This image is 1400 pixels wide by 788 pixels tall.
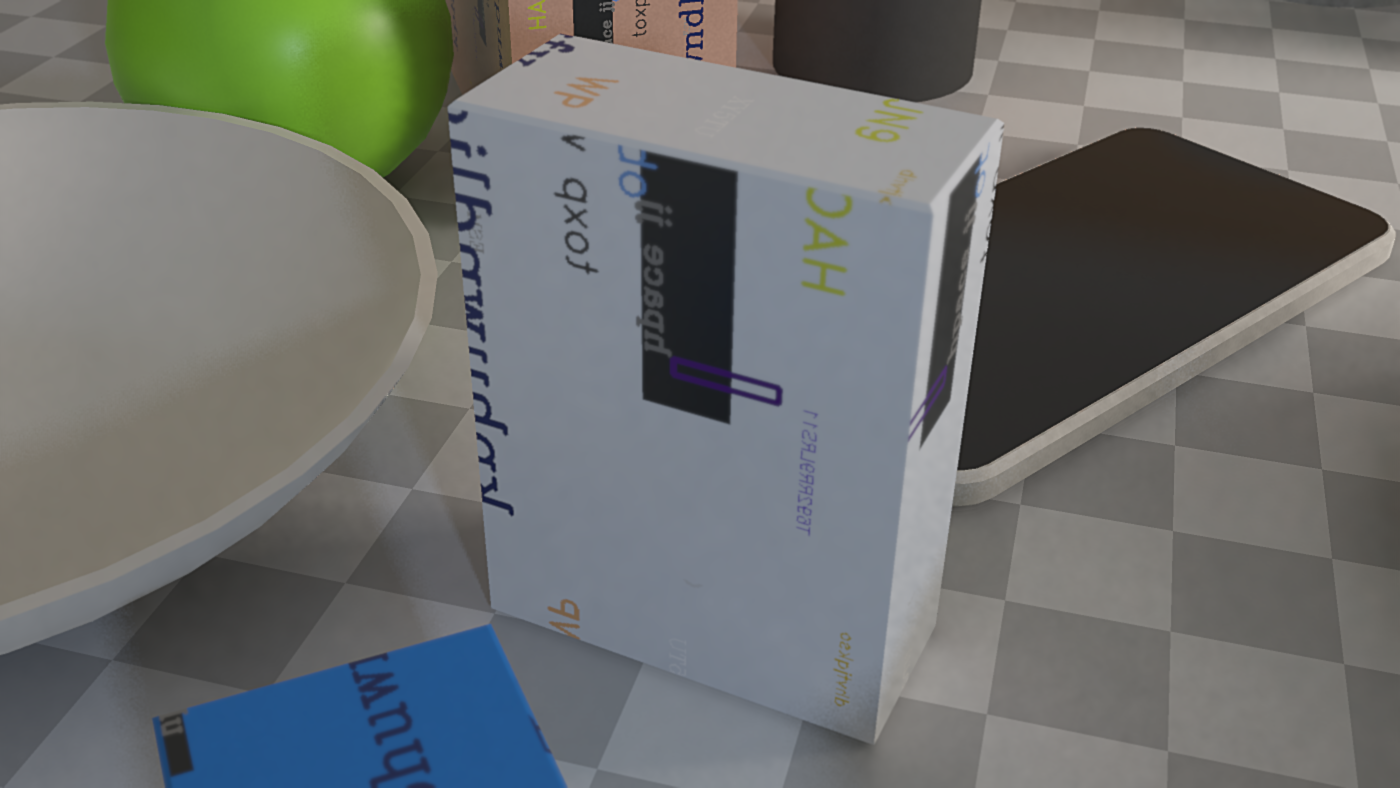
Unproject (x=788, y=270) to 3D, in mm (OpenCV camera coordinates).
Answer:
(11, -15, 187)

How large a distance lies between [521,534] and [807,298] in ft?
0.234

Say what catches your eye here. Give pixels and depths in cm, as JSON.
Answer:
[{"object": "box", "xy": [721, 364], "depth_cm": 20.0}]

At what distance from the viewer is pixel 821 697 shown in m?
0.224

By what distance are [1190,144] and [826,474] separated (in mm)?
226

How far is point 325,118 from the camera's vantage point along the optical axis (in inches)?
13.06

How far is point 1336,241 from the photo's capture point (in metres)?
0.343

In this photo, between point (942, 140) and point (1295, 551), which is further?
point (1295, 551)

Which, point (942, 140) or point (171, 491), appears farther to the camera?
point (171, 491)

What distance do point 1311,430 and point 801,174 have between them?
161mm

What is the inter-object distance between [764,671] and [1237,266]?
0.168 m

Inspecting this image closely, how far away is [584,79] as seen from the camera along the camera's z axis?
0.204 metres

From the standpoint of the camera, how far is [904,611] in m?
0.219

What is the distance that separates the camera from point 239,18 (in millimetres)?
320

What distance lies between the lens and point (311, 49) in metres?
0.324

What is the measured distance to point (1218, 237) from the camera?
0.343 metres

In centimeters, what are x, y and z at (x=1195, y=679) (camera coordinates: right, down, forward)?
(7.9, 4.5, 23.8)

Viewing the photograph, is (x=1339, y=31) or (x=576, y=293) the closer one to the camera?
(x=576, y=293)
